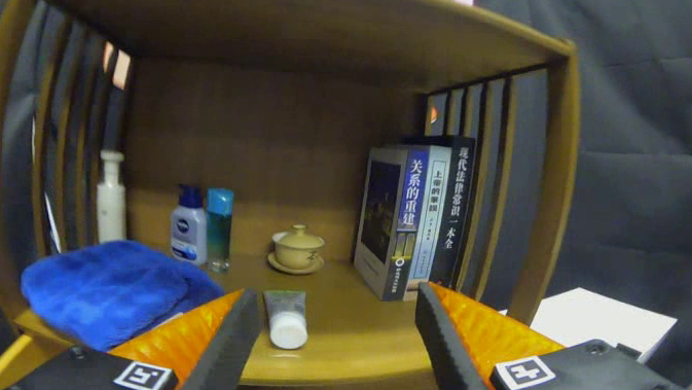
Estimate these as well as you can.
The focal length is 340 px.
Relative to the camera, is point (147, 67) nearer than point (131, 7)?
No
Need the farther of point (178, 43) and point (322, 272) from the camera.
Point (322, 272)
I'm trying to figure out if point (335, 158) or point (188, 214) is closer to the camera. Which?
Point (188, 214)
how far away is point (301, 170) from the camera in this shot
56.1cm
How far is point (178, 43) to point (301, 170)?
30.9cm
